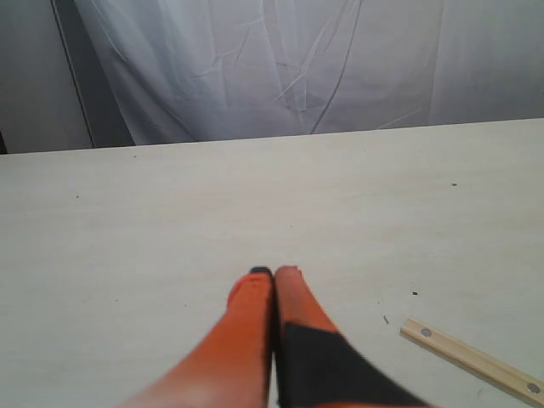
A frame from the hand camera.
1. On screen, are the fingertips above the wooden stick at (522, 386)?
Yes.
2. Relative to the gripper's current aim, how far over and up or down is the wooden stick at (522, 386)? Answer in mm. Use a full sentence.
Before approaching the wooden stick, the arm must first move 174 mm right and 163 mm down.
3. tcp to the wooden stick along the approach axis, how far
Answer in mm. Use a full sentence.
The forward offset of the wooden stick from the gripper's fingertips along the tool axis is 126 mm.
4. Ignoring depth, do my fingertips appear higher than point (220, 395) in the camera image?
Yes.
